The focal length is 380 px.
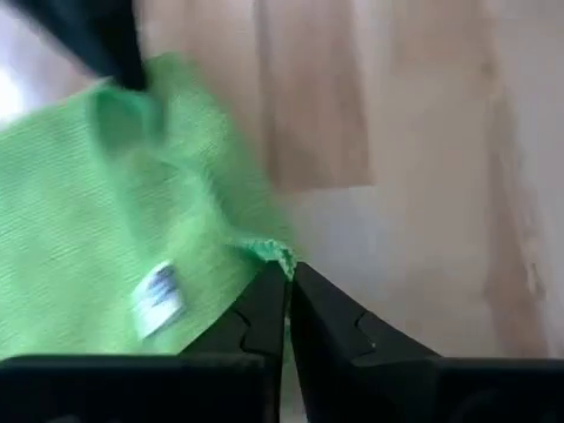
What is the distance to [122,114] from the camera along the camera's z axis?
0.15 metres

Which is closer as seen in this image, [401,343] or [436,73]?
[401,343]

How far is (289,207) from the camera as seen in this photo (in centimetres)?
13.1

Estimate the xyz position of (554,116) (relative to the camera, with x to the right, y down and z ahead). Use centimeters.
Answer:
(8.5, -3.0, 12.4)

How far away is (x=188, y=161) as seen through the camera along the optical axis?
136 millimetres

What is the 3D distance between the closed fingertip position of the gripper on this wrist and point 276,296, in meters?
0.03

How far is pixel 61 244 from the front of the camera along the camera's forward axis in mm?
134

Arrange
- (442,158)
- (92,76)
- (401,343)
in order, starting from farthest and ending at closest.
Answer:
(92,76), (442,158), (401,343)

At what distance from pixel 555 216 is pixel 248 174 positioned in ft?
0.31

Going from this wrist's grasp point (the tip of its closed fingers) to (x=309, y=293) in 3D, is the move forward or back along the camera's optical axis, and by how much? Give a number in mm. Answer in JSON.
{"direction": "back", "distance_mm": 26}

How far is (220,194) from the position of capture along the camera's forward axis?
0.433 feet

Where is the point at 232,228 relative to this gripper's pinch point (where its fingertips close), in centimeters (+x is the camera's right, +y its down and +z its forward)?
(-2.0, -1.4, 1.7)

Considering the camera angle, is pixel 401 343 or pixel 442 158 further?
pixel 442 158

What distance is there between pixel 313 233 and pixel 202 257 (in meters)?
0.04

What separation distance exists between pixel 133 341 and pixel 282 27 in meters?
0.13

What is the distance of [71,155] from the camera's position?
14.4cm

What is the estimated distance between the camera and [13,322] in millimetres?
128

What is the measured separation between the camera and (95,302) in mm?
128

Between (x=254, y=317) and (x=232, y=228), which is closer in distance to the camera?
(x=254, y=317)

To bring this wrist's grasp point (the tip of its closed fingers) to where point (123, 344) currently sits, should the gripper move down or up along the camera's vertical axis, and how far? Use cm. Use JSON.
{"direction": "down", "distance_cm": 2.4}

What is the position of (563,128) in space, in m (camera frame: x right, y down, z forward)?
(0.087, -0.026, 0.122)

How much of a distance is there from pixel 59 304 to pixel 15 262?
0.03 m

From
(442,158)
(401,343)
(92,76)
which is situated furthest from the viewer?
(92,76)

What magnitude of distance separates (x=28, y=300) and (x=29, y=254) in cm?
1.7

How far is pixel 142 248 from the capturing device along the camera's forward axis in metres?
0.13

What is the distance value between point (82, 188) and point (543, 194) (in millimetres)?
156

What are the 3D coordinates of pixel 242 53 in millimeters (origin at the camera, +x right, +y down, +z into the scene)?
(-16, -64, 153)
